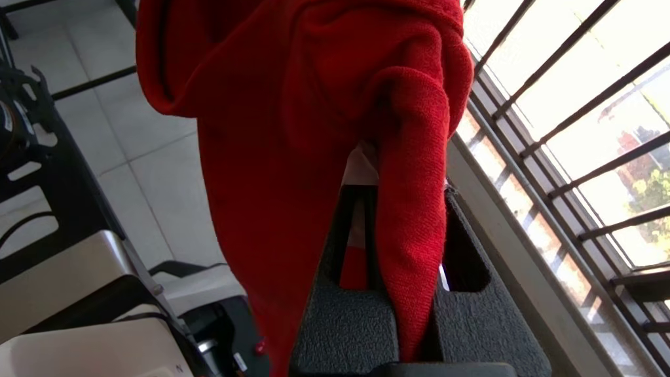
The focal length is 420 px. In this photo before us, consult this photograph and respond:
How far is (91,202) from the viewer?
0.46 metres

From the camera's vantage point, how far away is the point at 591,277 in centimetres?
99.3

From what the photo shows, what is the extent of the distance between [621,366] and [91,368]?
1153mm

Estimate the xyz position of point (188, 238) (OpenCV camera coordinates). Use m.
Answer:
(-0.423, 0.144, 1.268)

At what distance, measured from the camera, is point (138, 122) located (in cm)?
139.4

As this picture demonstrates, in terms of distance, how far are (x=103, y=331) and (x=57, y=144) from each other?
267 mm

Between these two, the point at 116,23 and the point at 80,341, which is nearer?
the point at 80,341

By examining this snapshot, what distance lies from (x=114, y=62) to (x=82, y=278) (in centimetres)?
118.6

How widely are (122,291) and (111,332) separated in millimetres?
118

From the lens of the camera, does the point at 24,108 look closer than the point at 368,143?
No

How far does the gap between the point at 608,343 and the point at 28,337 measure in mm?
1167

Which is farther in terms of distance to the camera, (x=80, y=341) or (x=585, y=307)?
(x=585, y=307)

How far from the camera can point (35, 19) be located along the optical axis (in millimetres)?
1443

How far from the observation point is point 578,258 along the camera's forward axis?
99.7 cm

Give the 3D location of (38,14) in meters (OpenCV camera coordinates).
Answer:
(-0.992, -0.585, 1.450)

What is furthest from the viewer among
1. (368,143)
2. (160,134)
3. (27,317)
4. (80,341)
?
(160,134)

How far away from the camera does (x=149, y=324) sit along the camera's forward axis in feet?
1.30

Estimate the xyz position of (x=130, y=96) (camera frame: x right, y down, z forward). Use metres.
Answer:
(-0.671, -0.305, 1.425)

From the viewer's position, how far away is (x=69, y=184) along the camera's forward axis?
46.5 centimetres

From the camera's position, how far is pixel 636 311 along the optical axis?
96.2 centimetres

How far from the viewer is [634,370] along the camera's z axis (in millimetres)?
987

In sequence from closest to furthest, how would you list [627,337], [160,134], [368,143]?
1. [368,143]
2. [627,337]
3. [160,134]

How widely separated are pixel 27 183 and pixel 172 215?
84.3cm
